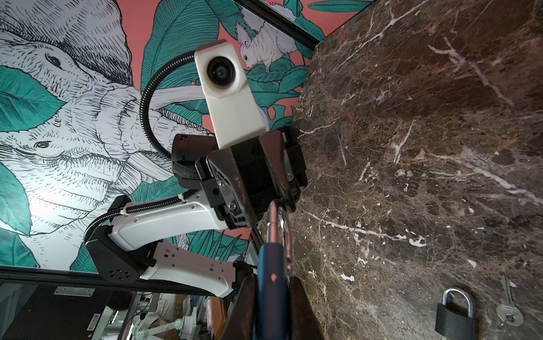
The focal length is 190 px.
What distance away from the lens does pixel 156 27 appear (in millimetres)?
620

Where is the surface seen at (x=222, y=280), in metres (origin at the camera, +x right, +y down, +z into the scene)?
(-0.112, 0.239, 0.441)

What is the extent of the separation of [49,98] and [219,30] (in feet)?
1.763

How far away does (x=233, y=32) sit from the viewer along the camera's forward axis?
697mm

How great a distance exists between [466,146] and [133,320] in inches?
47.54

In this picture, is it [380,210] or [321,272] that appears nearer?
[380,210]

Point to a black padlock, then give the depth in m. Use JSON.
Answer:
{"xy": [456, 319], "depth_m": 0.202}

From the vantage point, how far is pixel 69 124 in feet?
1.901

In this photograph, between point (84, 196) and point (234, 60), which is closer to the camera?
point (234, 60)

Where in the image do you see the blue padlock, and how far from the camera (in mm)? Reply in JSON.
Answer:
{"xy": [269, 284], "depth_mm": 76}

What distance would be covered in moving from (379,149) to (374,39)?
0.268 meters

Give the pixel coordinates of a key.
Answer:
(508, 312)

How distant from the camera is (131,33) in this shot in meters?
0.600

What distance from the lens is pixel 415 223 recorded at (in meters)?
0.274

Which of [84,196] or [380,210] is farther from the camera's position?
[84,196]

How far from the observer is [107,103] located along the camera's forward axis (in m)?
0.603

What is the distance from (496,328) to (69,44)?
989mm

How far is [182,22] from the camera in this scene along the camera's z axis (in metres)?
0.642

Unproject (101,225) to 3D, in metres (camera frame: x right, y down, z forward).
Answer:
(-0.272, 0.083, 0.306)

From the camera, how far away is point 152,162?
673 mm
